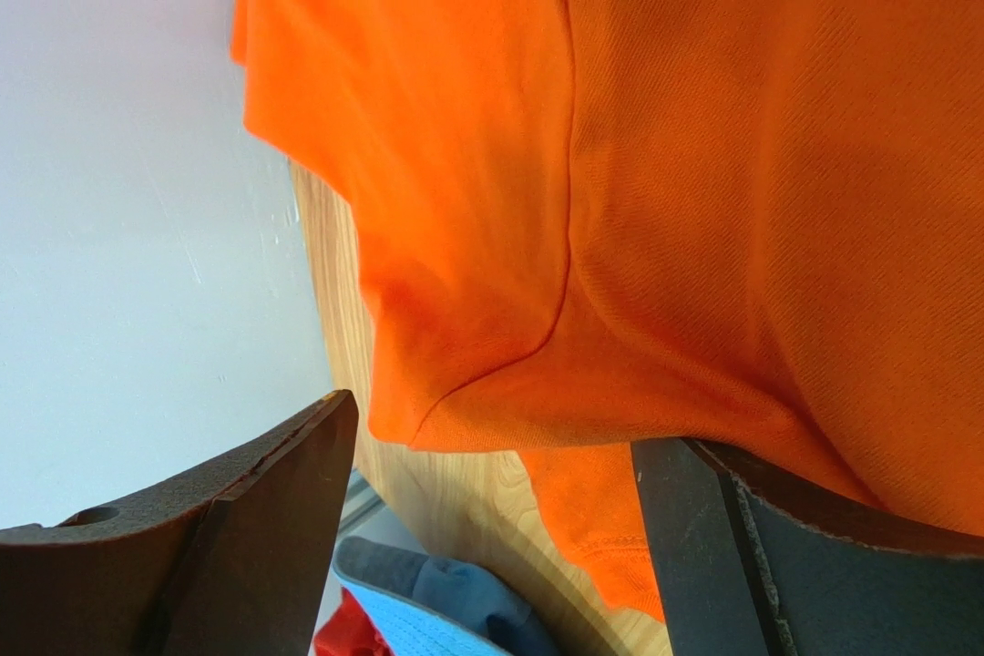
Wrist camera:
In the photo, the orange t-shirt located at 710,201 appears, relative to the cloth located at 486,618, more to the right.
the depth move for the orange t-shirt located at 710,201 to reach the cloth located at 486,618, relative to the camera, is farther
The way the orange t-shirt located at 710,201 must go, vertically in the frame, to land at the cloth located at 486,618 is down.
